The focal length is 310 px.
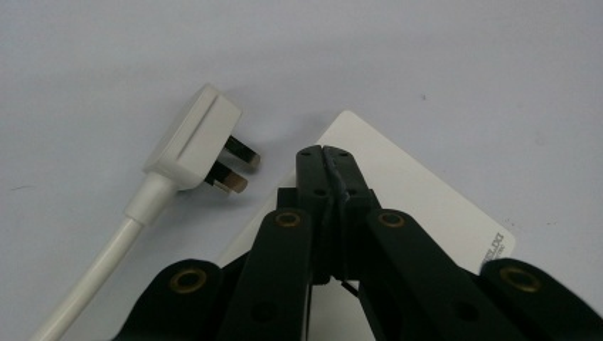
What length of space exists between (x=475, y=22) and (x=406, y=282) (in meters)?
0.18

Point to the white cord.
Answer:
(107, 263)

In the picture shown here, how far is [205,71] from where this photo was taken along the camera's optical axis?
147mm

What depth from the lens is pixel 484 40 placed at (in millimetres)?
173

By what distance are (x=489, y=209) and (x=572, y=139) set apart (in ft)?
0.22

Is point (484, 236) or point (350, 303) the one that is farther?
point (484, 236)

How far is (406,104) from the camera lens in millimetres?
156

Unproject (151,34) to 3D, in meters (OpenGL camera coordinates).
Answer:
(-0.072, 0.066, -0.148)

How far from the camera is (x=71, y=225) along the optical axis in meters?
0.12

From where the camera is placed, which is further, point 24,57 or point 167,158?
point 24,57

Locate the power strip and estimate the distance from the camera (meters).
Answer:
(420,191), 0.118 meters

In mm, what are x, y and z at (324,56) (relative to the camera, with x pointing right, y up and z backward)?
(12, 59, -157)

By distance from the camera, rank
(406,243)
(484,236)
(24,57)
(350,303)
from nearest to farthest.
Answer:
(406,243), (350,303), (484,236), (24,57)

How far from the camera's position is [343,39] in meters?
0.16

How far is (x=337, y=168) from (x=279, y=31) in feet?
0.33

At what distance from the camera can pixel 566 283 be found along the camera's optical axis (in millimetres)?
142

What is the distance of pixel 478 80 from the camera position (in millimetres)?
165

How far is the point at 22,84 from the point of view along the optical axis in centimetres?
13.4
